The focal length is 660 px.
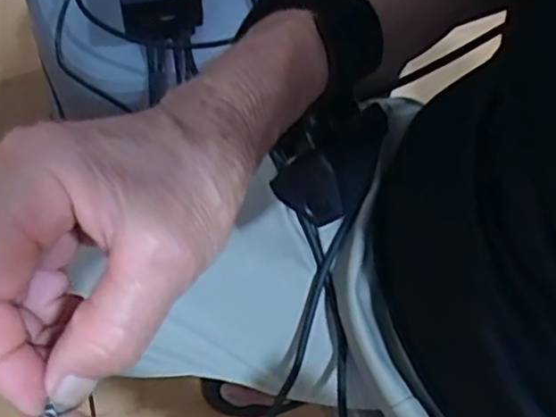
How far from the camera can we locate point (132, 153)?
0.193 metres

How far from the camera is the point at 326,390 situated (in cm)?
42.5

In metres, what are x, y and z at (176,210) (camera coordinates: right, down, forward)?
(-0.031, 0.001, 0.192)

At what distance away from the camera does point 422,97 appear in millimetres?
436

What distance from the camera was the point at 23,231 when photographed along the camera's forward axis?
6.94 inches

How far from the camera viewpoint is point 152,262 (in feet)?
0.606

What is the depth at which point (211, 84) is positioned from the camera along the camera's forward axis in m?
0.235

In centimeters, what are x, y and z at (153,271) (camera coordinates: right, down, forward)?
(-3.6, 1.8, 18.5)

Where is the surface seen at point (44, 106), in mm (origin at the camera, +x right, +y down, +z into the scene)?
(-372, -160, 1005)

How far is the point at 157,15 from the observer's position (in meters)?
0.603

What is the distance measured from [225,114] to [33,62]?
0.897 m

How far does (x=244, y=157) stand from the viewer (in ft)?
0.725

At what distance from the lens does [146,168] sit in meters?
0.193
